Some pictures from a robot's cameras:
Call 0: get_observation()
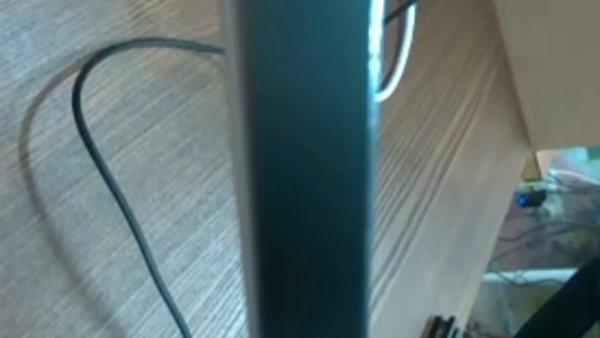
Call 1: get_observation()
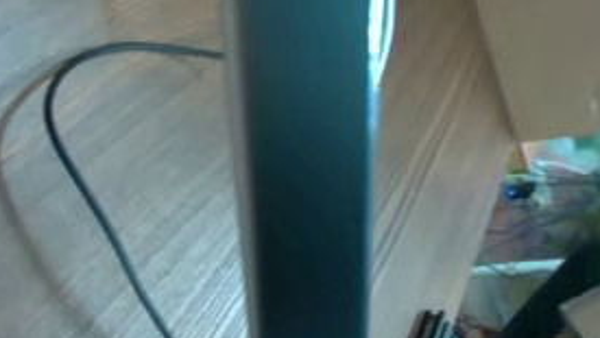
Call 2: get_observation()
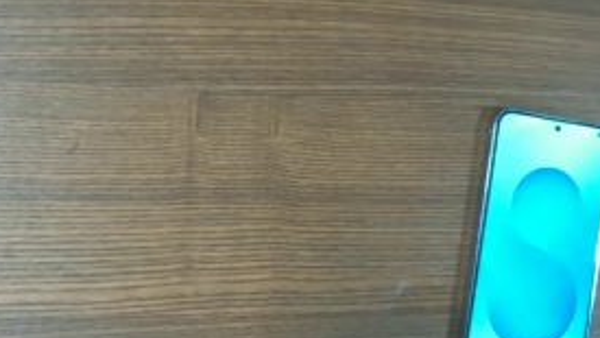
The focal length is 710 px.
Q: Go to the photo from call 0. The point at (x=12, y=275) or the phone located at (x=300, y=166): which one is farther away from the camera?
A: The point at (x=12, y=275) lies farther out.
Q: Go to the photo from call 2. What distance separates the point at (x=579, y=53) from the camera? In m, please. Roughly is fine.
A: Looks like 0.37m.
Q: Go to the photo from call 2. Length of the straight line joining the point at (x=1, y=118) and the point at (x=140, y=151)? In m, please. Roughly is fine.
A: Roughly 0.06m.
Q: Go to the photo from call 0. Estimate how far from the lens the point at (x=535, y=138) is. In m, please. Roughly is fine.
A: Approximately 0.95m.
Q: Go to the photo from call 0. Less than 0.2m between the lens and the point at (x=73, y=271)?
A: no
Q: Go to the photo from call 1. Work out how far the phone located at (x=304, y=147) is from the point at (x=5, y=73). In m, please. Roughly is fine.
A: That's roughly 0.30m.
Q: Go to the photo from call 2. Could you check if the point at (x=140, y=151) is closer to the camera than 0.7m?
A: yes
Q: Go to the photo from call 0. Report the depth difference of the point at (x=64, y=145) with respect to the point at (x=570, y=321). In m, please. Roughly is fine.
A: -1.25m.
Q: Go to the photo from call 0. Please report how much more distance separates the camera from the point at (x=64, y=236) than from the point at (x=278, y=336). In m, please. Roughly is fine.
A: 0.27m behind.
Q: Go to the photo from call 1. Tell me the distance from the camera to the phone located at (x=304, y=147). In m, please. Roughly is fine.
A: Roughly 0.05m from the viewpoint.
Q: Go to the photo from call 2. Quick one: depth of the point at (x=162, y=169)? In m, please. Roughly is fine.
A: Its depth is about 0.32m.
